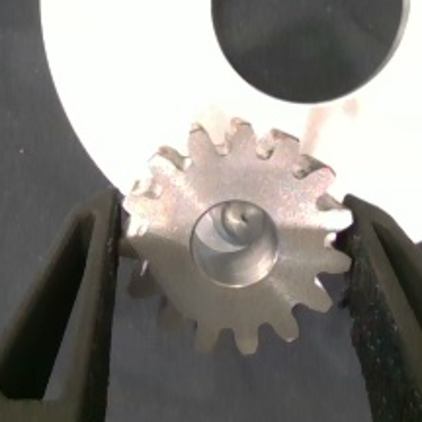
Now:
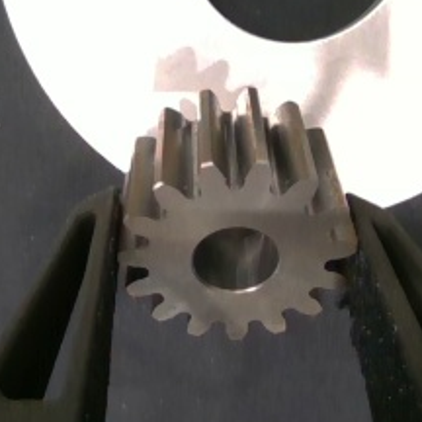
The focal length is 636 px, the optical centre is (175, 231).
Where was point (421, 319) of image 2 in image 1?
on the gripper
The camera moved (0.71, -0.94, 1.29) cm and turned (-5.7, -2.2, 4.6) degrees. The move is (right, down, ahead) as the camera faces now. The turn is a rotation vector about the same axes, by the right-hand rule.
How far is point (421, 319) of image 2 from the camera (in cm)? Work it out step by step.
Match in image 1: it moves with the camera, so can't triangulate
Estimated depth ≈ 9.3 cm
